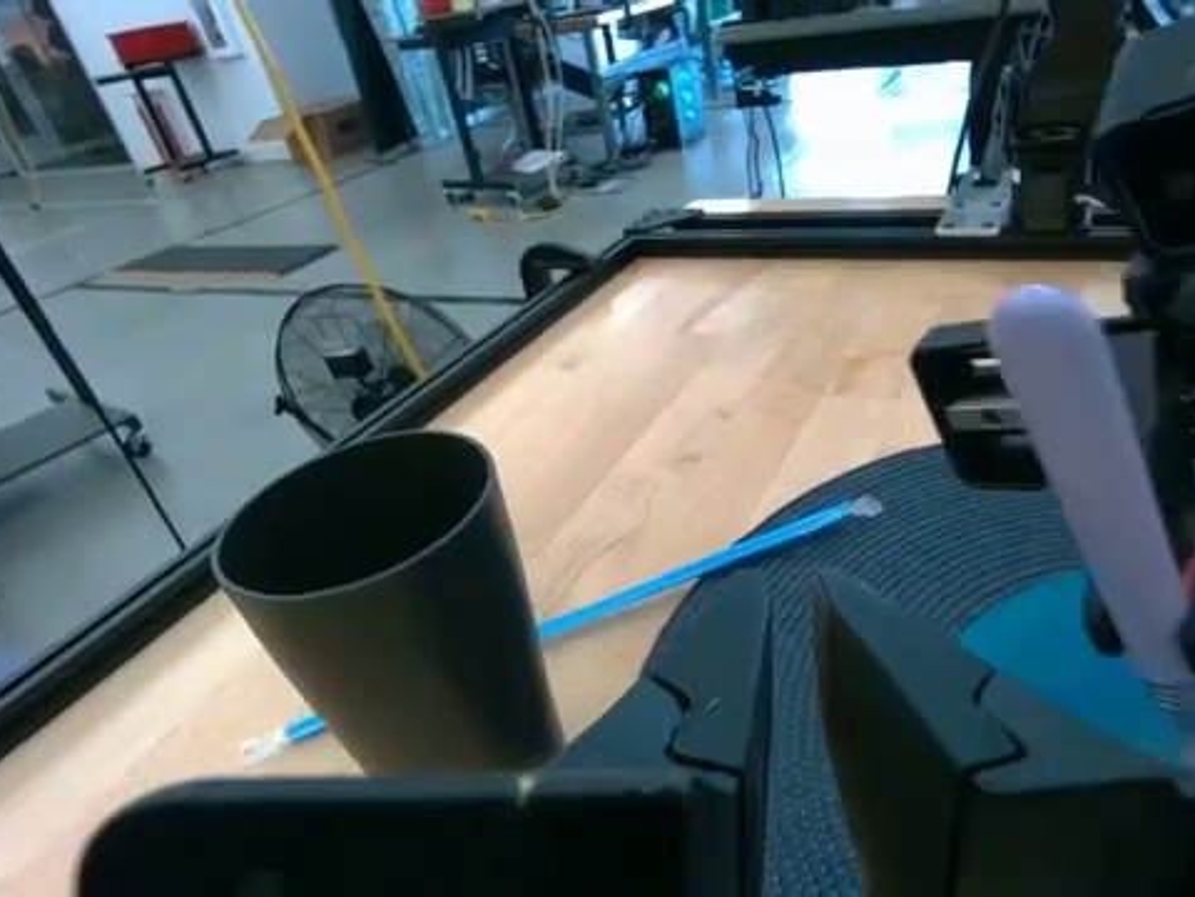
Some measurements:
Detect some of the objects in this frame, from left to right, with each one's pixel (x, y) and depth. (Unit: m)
- red toolbox: [168, 41], 5.834 m
- dark floor mat: [257, 265], 4.215 m
- blue toothbrush: [272, 743], 0.322 m
- cardboard box: [337, 128], 5.981 m
- black fan: [339, 365], 1.758 m
- dark gray cup: [384, 579], 0.193 m

